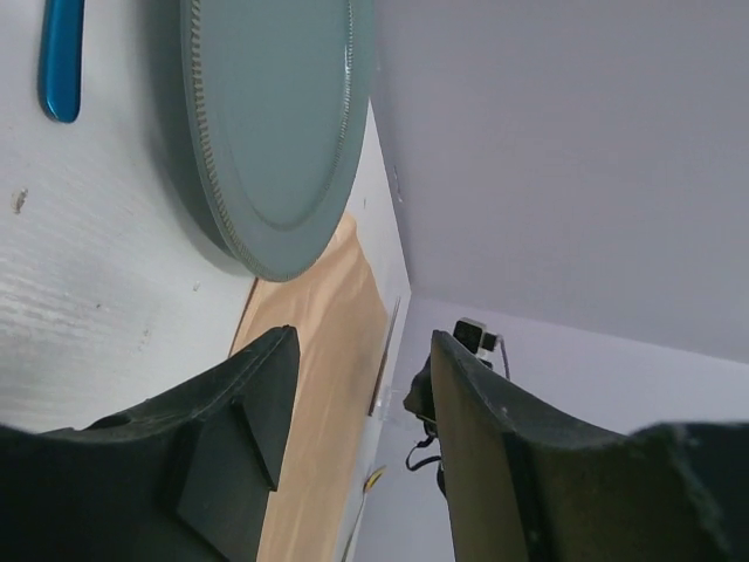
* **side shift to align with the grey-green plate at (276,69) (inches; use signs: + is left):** +2.0
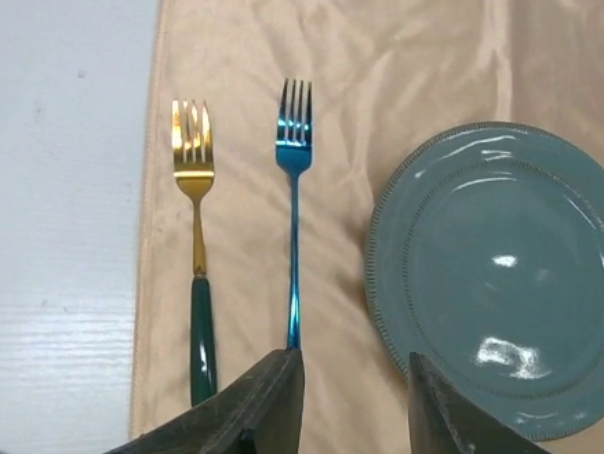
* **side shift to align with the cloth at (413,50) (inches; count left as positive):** -1.2
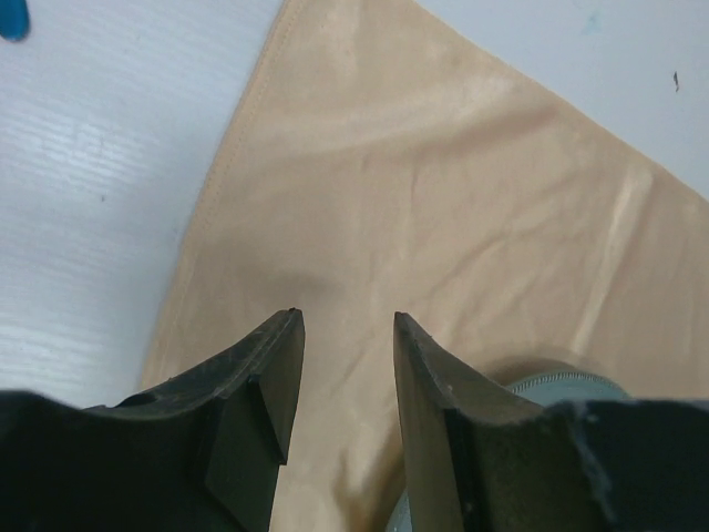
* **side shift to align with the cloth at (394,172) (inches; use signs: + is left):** -0.8
